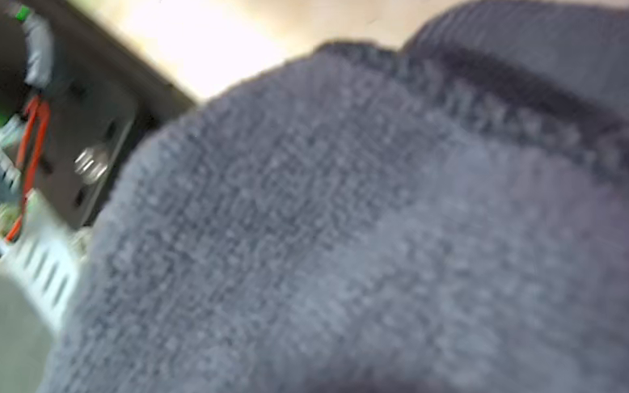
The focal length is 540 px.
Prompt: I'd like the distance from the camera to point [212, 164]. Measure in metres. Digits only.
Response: 0.064

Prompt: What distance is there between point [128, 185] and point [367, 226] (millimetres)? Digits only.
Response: 28

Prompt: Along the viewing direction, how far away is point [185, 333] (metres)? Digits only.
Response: 0.059

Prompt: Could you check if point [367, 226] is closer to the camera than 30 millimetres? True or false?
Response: False.

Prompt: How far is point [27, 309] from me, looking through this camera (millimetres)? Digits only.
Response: 302

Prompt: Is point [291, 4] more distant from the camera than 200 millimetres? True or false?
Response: True.

